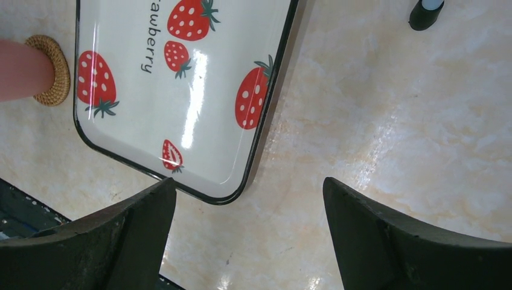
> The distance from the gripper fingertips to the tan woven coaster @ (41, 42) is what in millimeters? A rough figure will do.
About 404 mm
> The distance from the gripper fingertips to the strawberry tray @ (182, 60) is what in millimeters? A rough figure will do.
About 208 mm
